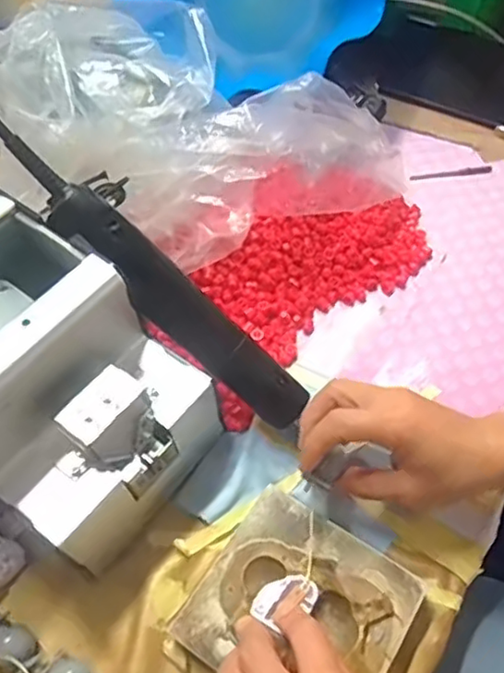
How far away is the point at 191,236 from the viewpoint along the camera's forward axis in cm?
50.0

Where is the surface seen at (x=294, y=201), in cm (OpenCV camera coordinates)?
(3.7, -11.7, 54.1)

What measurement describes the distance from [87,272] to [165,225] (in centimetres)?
15.2

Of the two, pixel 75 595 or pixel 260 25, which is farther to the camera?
pixel 260 25

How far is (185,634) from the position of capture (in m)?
0.367

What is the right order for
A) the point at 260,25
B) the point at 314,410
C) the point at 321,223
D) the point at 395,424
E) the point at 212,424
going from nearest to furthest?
1. the point at 395,424
2. the point at 314,410
3. the point at 212,424
4. the point at 321,223
5. the point at 260,25

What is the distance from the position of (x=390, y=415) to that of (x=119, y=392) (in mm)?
155

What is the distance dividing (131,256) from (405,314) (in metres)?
0.228

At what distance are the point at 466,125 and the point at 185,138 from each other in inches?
13.15

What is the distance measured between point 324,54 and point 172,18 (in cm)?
13.9

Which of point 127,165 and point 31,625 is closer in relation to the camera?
point 31,625

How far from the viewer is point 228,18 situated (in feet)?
2.095

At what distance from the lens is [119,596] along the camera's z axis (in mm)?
407

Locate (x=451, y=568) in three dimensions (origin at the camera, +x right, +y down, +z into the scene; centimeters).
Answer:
(12.9, 14.9, 39.5)

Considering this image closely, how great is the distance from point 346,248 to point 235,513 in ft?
0.763

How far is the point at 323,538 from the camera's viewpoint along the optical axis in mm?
385

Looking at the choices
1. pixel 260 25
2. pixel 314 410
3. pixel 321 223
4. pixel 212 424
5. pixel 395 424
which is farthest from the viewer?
pixel 260 25

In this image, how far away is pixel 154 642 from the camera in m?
0.385

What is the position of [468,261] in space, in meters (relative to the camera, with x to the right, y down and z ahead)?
(0.189, -0.066, 0.532)

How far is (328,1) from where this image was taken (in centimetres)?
59.0

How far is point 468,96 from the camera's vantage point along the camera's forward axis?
65.1cm

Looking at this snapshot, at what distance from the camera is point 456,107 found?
2.170 feet
